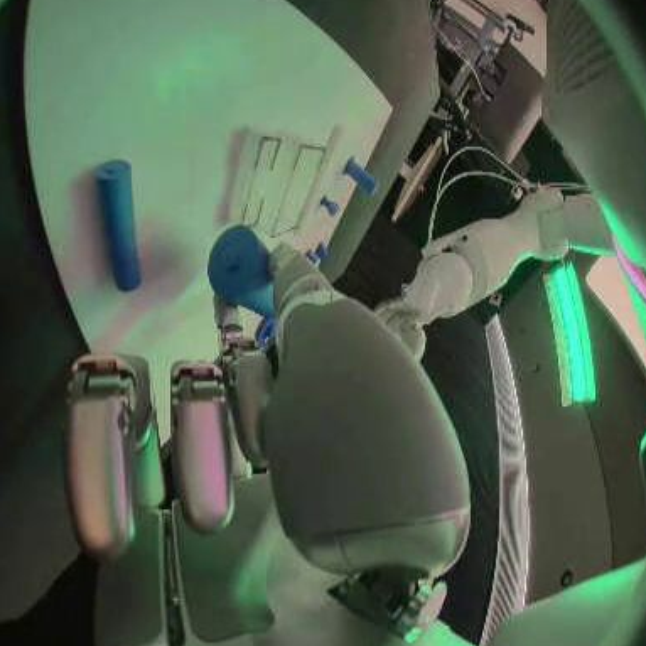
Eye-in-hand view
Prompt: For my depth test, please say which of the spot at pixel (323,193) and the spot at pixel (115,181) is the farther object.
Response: spot at pixel (323,193)

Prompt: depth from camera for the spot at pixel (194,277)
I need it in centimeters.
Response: 14.7

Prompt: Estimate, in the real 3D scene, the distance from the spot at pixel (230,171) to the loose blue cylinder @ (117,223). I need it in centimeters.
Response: 7.7

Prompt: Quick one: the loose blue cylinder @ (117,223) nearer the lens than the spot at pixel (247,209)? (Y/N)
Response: Y

